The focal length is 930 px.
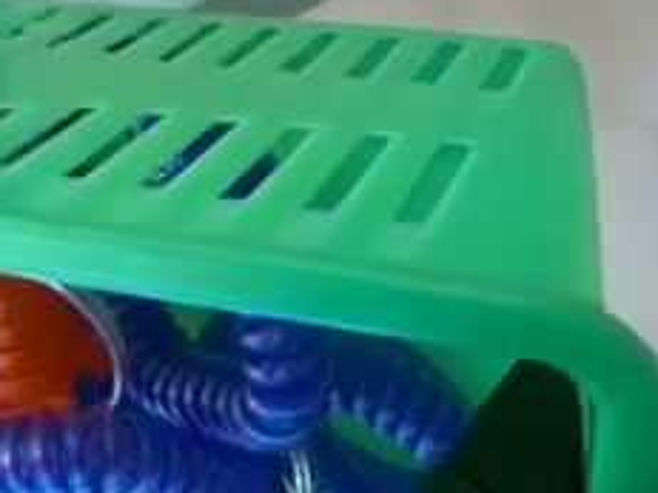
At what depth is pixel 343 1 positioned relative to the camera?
0.987 feet

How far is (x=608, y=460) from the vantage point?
2.59 inches

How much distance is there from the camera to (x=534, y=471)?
72 mm

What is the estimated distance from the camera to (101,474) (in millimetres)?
137

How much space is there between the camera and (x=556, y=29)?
27.2cm

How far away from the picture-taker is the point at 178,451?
13.8cm
